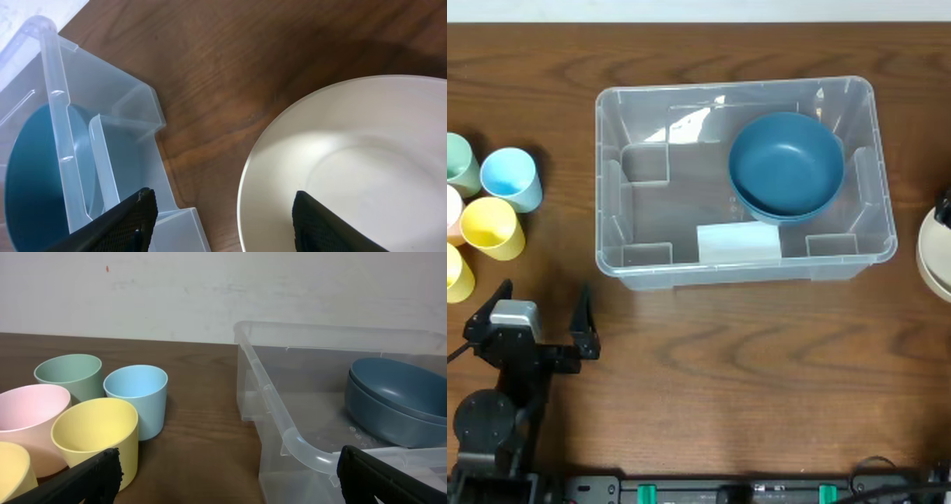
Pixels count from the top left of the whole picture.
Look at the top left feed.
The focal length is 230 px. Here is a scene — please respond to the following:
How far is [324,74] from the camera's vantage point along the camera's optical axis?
20.4 cm

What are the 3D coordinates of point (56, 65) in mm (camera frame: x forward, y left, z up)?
(169, 124, 45)

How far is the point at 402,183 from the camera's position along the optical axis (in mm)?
168

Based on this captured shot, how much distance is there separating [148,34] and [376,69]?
0.277 m

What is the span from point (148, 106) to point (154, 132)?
1.31 inches

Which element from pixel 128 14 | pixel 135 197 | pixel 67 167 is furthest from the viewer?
pixel 128 14

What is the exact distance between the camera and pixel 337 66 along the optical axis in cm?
20.0

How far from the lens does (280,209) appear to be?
0.186 meters

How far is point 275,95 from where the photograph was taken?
222 millimetres

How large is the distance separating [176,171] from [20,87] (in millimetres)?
179

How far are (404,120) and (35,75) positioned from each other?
12.39 inches

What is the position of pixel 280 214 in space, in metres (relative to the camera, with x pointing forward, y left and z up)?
(0.186, -0.048, -0.073)

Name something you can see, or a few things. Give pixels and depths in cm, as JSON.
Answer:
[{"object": "cream bowl", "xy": [363, 161], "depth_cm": 18.1}]

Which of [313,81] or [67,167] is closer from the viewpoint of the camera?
[67,167]

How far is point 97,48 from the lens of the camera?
1.207ft

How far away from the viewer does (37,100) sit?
9.70 inches

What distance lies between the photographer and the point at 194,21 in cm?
28.0

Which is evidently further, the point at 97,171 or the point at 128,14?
the point at 128,14
